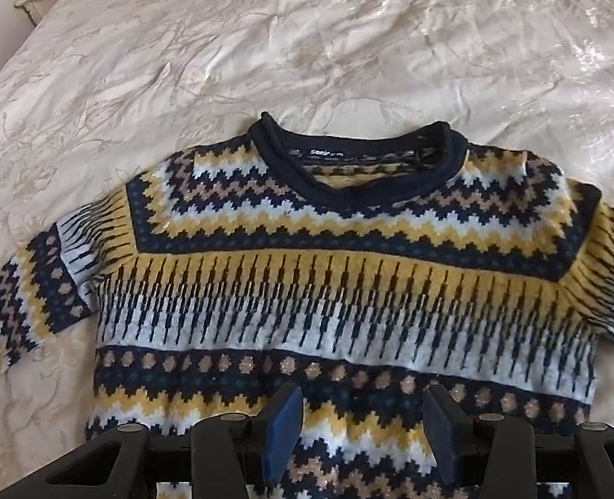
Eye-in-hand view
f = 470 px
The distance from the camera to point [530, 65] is 44.3 centimeters.
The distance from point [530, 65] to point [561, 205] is 20.4 centimeters.
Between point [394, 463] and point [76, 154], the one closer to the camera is point [394, 463].
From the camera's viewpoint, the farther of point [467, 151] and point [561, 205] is point [467, 151].
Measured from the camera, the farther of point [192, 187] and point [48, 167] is point [48, 167].
